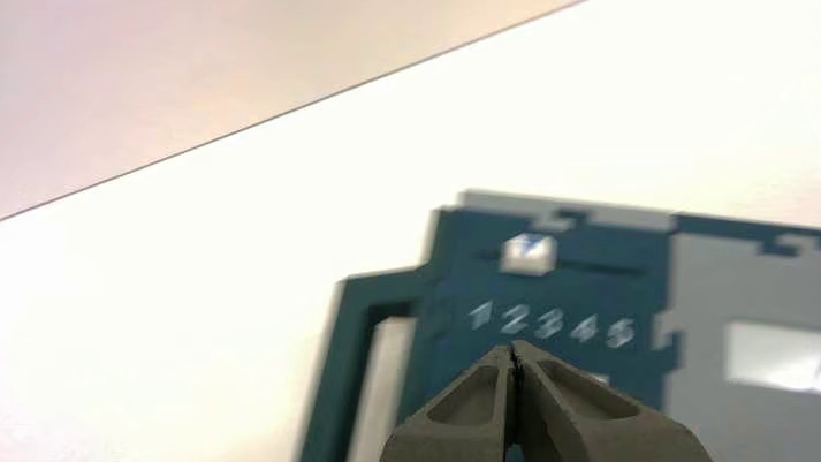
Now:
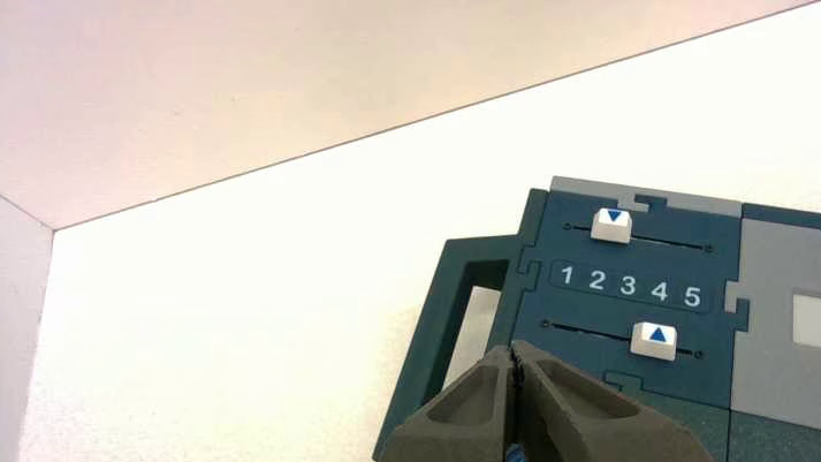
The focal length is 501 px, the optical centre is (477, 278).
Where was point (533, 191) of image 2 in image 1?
[441, 212]
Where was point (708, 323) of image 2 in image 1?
[640, 361]
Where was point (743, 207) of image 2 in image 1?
[676, 220]
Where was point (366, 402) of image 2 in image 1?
[286, 441]
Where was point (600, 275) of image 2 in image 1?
[522, 311]
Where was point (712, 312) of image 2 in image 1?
[645, 349]
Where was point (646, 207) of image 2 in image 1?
[571, 223]
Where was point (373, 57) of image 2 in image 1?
[251, 34]
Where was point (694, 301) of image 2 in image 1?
[628, 335]
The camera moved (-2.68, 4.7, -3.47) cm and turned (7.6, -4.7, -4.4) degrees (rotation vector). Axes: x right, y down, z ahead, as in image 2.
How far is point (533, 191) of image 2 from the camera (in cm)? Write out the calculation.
In image 1: (441, 212)
Lens distortion: small
Corrected for the turn = (441, 212) rotated by (-7.6, 4.7, 4.4) degrees = (485, 278)
Parallax in y = 278 - 191 = 87 px
Pixels from centre = 278 - 278 = 0 px
Depth = (focal length · move down - pixels from centre · move ahead) / parallax = (501 · 4.7 - 0 · (-3.47)) / 87 = (2354.7 - 0) / 87 = 2354.7 / 87 = 27.1 cm
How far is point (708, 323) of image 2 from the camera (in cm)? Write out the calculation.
In image 1: (640, 361)
Lens distortion: small
Corrected for the turn = (640, 361) rotated by (-7.6, 4.7, 4.4) degrees = (683, 450)
Parallax in y = 450 - 323 = 127 px
Pixels from centre = 450 - 278 = 172 px
Depth = (focal length · move down - pixels from centre · move ahead) / parallax = (501 · 4.7 - 172 · (-3.47)) / 127 = (2354.7 - (-596.84)) / 127 = 2951.54 / 127 = 23.2 cm
